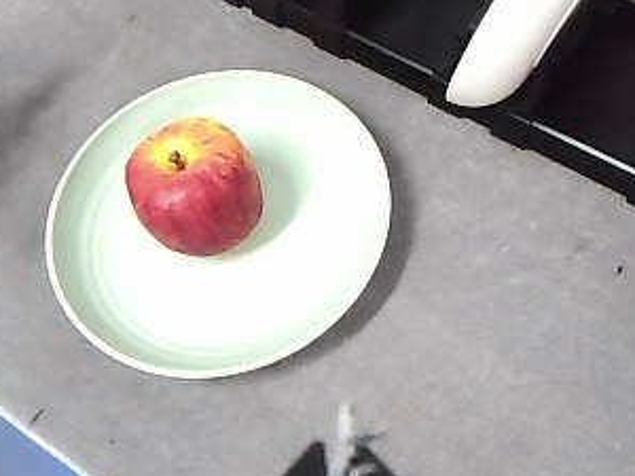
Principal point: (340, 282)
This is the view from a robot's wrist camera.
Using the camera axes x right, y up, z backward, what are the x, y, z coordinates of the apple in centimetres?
(-7.6, 5.0, -49.5)
